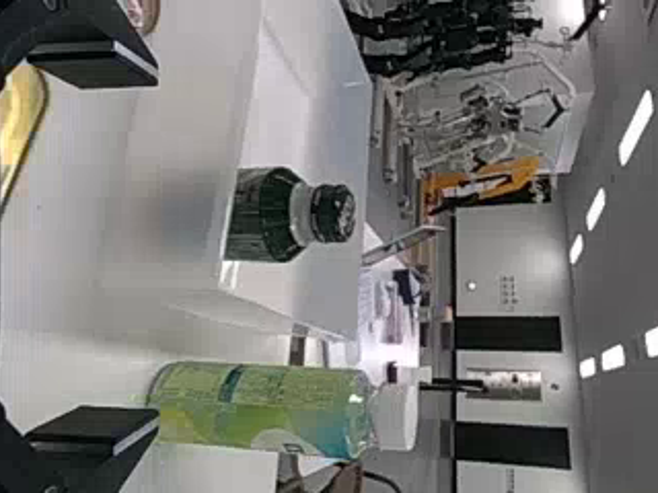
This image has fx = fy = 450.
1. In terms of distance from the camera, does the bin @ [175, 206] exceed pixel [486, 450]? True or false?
False
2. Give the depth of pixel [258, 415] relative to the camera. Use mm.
About 285mm
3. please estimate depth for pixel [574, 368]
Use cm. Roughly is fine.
About 836cm
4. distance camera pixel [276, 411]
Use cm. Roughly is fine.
About 28cm
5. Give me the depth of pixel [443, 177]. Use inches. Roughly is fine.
About 246in
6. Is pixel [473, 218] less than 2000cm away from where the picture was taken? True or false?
True
